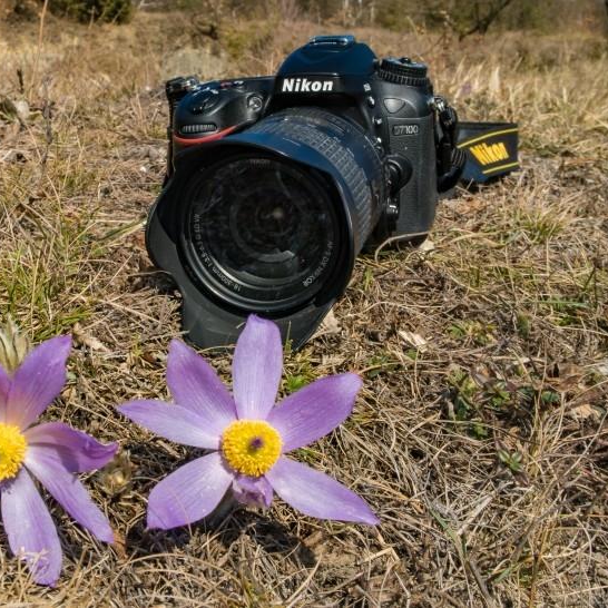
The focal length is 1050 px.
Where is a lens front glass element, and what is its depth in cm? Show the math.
Position in the image: (261, 231)
Edge pixels: (193, 179), (325, 277)
Apparent span = √((325 − 193)² + (277 − 179)²) = 164 px
Actual span ≈ 7.7 cm
Depth = focal length × actual span / apparent span = 1050 × 7.7 / 164 = 49.3 cm
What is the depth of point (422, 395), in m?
0.469
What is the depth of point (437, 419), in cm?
45.4
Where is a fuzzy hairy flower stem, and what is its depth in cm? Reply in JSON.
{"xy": [1, 339], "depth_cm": 36.9}
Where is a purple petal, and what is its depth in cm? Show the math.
Position in the image: (31, 529)
Edge pixels: (12, 479), (51, 585)
Apparent span = √((51 − 12)² + (585 − 479)²) = 113 px
Actual span ≈ 3.9 cm
Depth = focal length × actual span / apparent span = 1050 × 3.9 / 113 = 36.2 cm
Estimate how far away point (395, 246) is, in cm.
58.3
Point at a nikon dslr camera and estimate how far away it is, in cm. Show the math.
Position in the image: (295, 183)
Edge pixels: (177, 283), (424, 74)
Apparent span = √((424 − 177)² + (283 − 74)²) = 324 px
Actual span ≈ 15.4 cm
Depth = focal length × actual span / apparent span = 1050 × 15.4 / 324 = 49.9 cm
